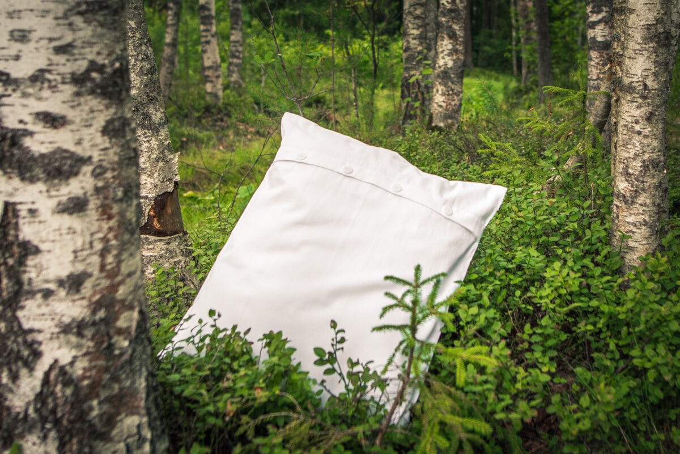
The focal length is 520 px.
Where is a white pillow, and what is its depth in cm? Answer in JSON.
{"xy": [340, 246], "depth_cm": 100.8}
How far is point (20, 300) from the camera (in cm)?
73.5
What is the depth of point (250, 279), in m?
1.019
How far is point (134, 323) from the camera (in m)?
0.785
